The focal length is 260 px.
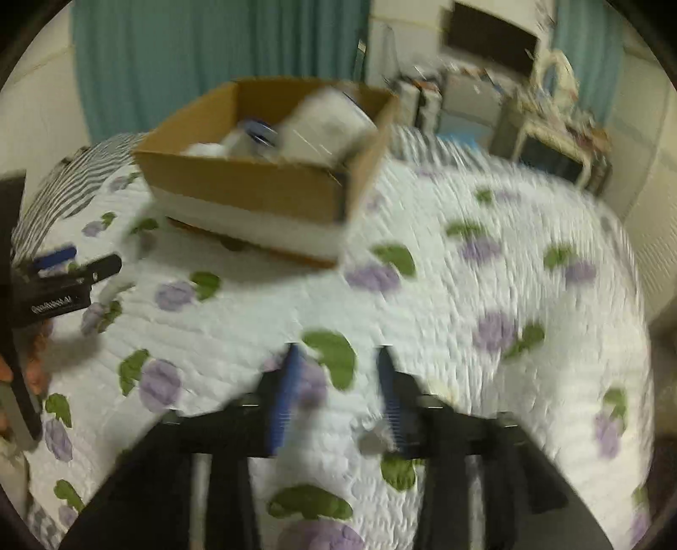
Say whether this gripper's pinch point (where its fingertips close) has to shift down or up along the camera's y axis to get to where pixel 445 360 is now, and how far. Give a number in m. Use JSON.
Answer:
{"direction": "down", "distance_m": 0.022}

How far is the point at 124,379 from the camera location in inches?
6.08

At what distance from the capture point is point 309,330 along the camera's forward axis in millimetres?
192

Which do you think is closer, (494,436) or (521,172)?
(494,436)

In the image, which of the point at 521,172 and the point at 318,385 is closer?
the point at 318,385

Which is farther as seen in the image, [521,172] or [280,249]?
[521,172]

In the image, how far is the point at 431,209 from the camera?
0.914ft

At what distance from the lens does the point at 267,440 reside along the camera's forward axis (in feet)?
0.210

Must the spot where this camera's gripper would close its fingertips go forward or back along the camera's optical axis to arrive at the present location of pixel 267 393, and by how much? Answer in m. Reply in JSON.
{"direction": "back", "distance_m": 0.046}

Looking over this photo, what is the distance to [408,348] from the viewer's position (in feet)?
0.615

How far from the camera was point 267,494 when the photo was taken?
0.394 feet

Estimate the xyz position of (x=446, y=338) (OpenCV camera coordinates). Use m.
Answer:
(0.086, 0.044, 0.192)

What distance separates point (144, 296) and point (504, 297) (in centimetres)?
34.2

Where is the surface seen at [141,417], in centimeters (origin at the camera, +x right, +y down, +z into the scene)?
(-15.0, 10.2, 13.7)

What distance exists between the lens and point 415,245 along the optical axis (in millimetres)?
246

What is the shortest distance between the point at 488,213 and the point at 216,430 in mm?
317

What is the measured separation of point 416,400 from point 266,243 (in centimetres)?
18.0

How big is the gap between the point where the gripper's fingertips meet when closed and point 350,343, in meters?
0.059

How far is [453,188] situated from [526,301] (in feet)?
0.581

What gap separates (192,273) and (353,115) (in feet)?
0.660

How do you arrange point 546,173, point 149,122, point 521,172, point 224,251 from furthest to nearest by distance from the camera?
point 546,173 → point 149,122 → point 521,172 → point 224,251

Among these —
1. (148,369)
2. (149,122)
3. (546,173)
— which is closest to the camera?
(148,369)

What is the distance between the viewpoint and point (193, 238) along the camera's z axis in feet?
0.830

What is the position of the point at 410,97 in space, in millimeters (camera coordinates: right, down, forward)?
(454, -1166, 1277)

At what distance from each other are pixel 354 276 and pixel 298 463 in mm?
158

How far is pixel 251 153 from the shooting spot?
0.203 metres

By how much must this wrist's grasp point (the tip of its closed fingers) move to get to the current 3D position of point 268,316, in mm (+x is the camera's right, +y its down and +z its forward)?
(-55, -11, 70)
